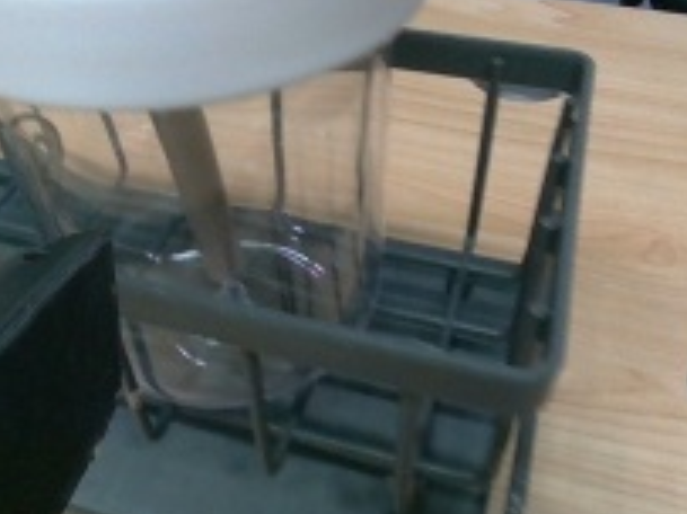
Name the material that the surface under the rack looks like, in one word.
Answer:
Wood
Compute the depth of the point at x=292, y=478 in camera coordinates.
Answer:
Approx. 179 mm.
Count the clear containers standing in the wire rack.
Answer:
There is one clear container in the rack.
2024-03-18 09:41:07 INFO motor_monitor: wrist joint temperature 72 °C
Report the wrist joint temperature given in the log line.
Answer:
The wrist joint temperature is 72 °C.
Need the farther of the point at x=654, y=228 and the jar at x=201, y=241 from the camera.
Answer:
The point at x=654, y=228.
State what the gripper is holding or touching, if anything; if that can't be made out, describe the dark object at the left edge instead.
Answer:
Unclear; a black, flat-sided shape
